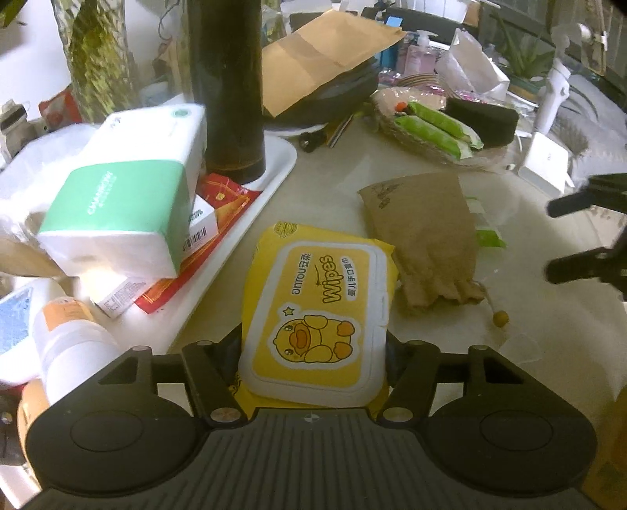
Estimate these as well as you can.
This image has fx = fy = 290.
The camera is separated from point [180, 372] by 3.3 inches.
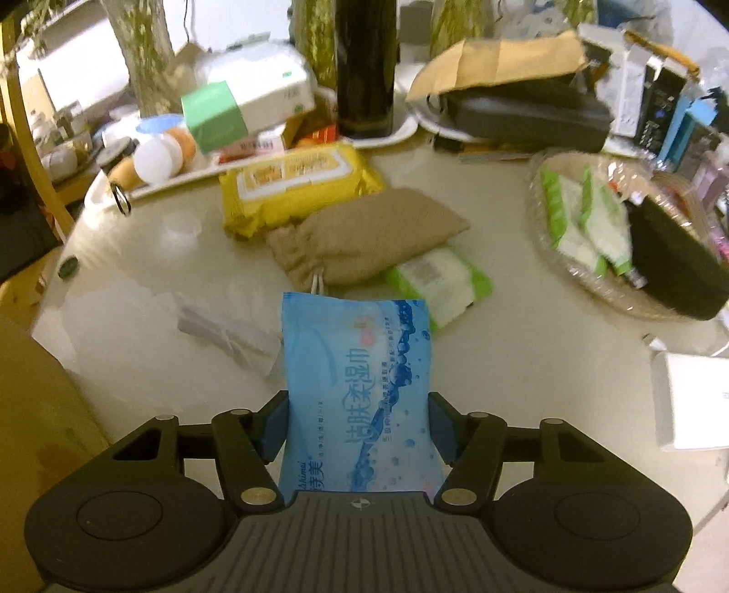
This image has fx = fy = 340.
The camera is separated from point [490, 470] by 2.5 inches.
